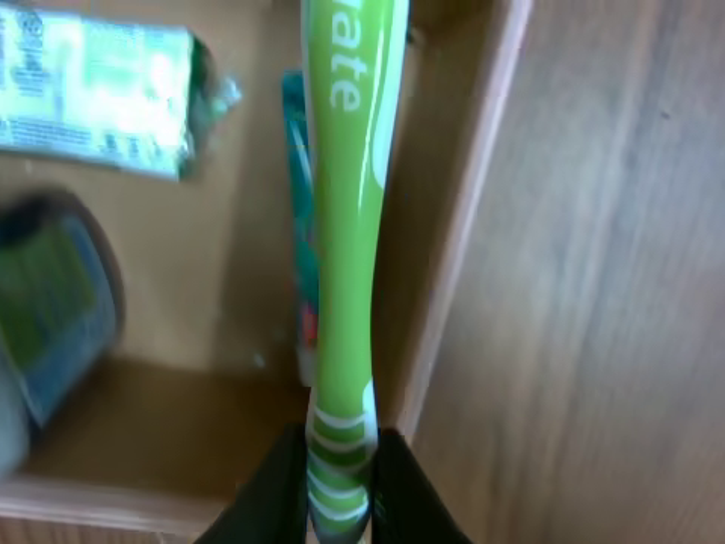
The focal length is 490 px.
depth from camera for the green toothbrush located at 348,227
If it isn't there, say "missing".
About 7.5 cm from the camera.

